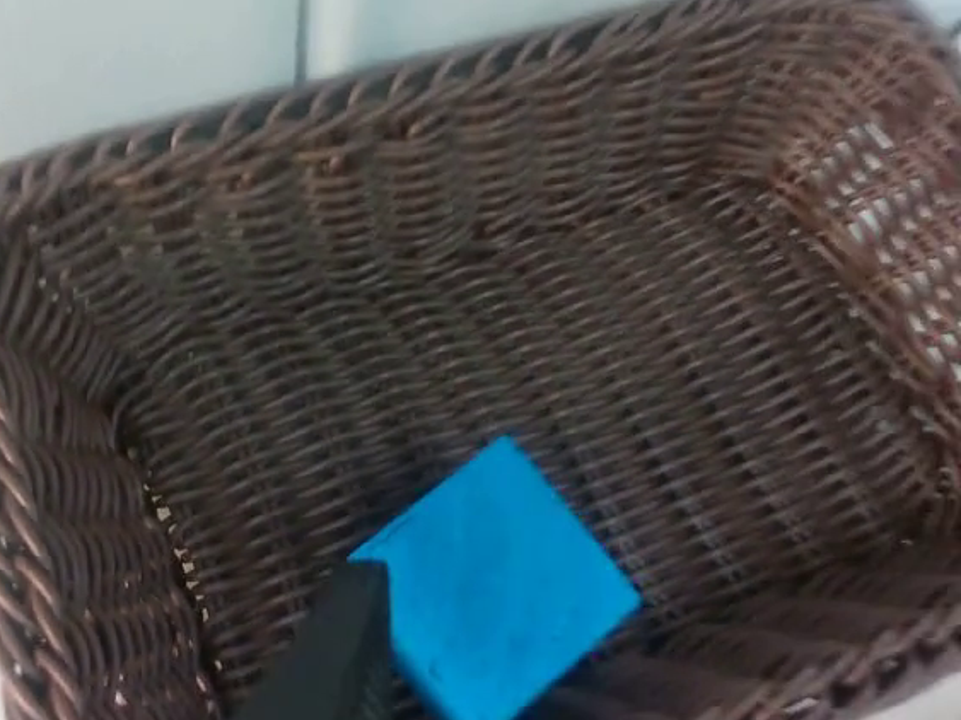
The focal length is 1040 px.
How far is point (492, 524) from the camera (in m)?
0.234
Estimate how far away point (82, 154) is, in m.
0.254
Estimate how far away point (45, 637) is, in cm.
21.2
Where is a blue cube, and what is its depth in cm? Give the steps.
Pixel: (507, 592)
Edge pixels: (415, 504), (556, 678)
Size in pixels = sqrt((556 - 415)^2 + (678 - 504)^2) = 224 px
True size ≈ 4.8 cm
Depth = focal length * true size / size in pixels = 1040 * 4.8 / 224 = 22.3 cm
